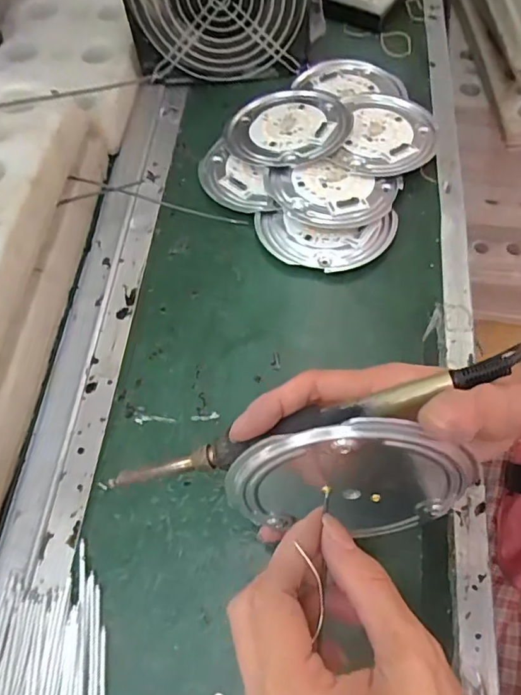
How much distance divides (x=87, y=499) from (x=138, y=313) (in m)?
0.13

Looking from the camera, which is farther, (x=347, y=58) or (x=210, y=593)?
(x=347, y=58)

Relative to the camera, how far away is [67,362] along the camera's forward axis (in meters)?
0.35

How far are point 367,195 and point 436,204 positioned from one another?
0.187ft

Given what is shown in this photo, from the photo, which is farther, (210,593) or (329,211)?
(329,211)

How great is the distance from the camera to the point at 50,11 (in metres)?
0.50

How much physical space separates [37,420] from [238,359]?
0.449 ft

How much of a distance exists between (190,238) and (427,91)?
0.26m

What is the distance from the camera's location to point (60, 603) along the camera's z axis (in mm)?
275

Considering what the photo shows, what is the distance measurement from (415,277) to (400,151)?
11.4 centimetres

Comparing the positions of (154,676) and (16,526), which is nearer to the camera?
(154,676)

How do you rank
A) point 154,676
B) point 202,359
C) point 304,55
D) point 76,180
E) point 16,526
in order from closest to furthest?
point 154,676
point 16,526
point 202,359
point 76,180
point 304,55

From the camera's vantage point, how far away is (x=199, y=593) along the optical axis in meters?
0.28

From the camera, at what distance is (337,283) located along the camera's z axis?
0.36 metres

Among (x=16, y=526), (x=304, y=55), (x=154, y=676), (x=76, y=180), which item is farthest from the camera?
(x=304, y=55)

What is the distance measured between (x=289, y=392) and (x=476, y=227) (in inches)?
32.50

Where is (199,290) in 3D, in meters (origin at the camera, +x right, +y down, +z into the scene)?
(-0.042, -0.041, 0.373)

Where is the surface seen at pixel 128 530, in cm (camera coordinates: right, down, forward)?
(-7.5, 10.8, 29.6)

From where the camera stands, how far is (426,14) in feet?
1.66

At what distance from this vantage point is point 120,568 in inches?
11.28

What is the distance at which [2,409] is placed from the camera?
1.027ft

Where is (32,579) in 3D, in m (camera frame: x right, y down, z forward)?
(-0.125, 0.130, 0.285)

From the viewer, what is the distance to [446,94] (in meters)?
0.44
